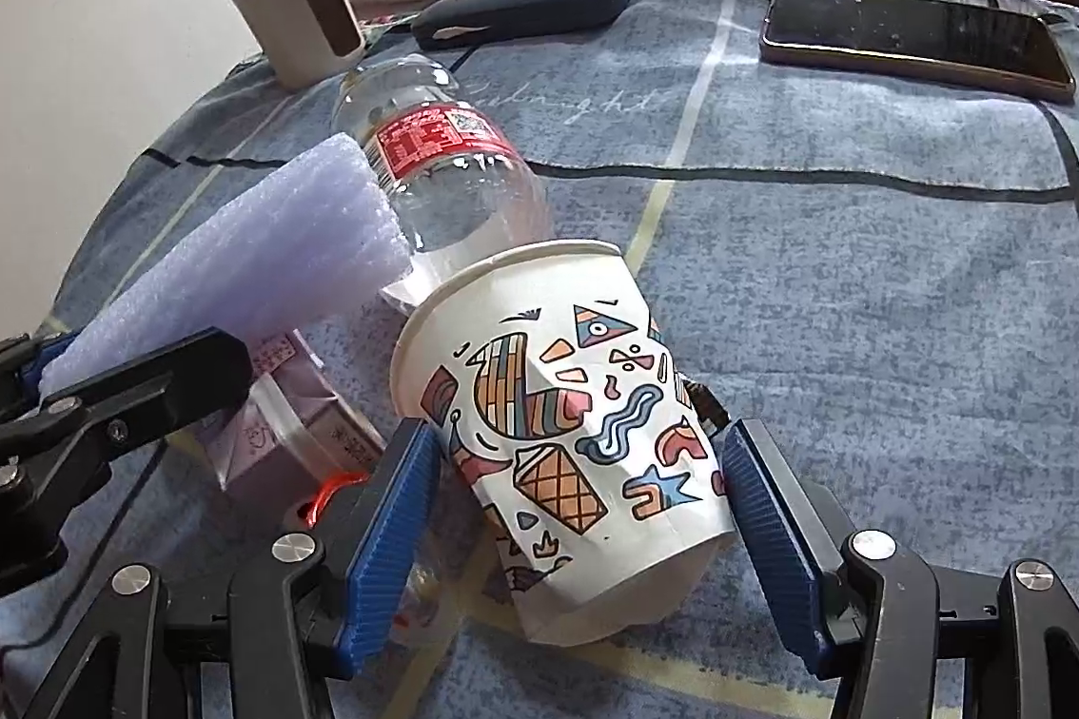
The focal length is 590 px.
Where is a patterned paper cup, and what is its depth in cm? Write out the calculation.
Pixel: (539, 366)
Opposite edges: (473, 490), (682, 383)
Size in the image = sqrt((682 - 473)^2 + (490 - 383)^2) = 235 px
Actual size: about 4.7 cm
Distance from the camera = focal length * actual size / size in the image = 590 * 4.7 / 235 = 11.8 cm
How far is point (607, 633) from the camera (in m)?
0.108
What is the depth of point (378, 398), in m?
0.180
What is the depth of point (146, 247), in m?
0.306
